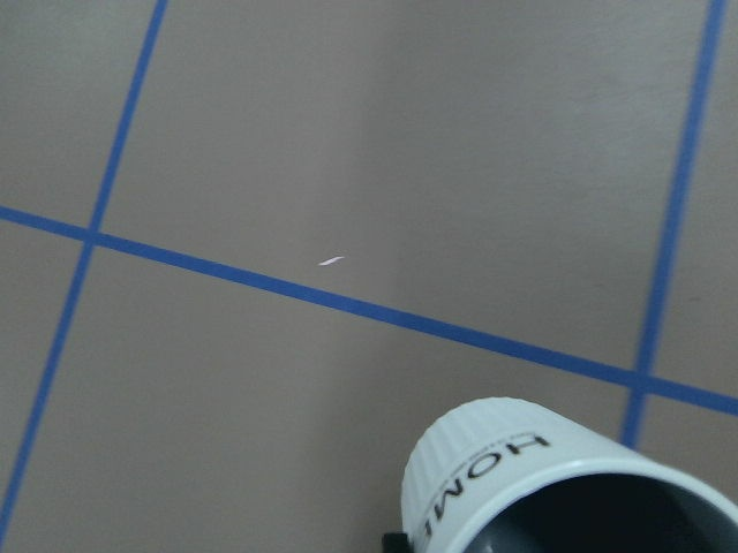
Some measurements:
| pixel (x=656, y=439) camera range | 0.312 metres |
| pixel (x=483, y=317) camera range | 0.341 metres |
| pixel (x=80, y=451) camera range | 0.380 metres |
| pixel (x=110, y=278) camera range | 0.395 metres |
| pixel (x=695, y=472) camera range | 0.306 metres |
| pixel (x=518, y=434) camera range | 0.174 metres |
